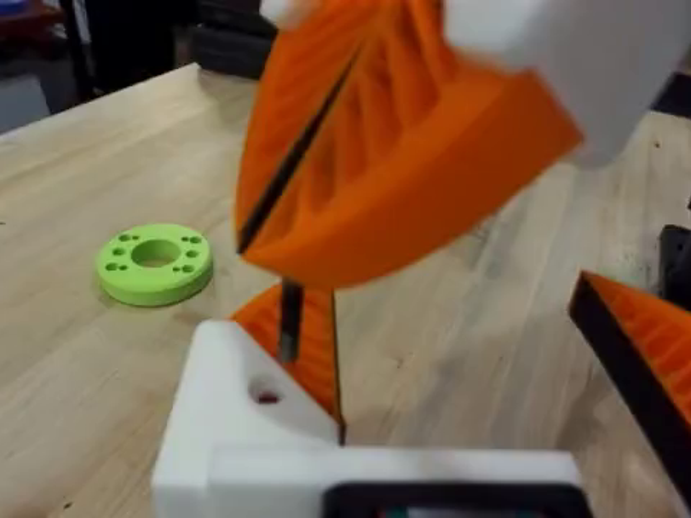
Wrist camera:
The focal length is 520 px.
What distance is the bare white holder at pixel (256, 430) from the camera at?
The distance between the lens and the bare white holder at pixel (256, 430) is 106 mm.

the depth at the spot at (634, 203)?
The range from the camera to the spot at (634, 203) is 602 mm.

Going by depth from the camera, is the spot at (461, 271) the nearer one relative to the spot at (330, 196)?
no

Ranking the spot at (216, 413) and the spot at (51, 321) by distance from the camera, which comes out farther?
In this photo, of the spot at (216, 413) and the spot at (51, 321), the more distant one is the spot at (51, 321).

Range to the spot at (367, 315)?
The distance from the camera to the spot at (367, 315) is 415 mm.

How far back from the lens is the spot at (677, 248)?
The spot at (677, 248) lies at roughly 509 mm from the camera.

